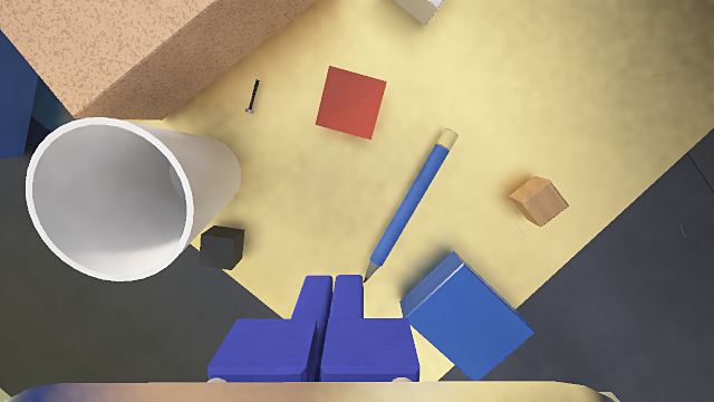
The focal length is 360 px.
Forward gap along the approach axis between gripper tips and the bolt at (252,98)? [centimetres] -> 13.9cm
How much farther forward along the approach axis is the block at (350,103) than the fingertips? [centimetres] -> 10.7cm
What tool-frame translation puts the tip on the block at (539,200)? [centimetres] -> 12.9cm to the right, 1.2cm up and 11.9cm forward
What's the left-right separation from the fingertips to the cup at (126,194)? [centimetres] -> 13.2cm to the left
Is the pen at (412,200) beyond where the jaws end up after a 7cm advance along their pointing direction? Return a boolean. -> True
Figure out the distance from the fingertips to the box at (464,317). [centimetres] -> 15.8cm
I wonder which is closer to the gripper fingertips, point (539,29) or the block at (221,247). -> The block at (221,247)
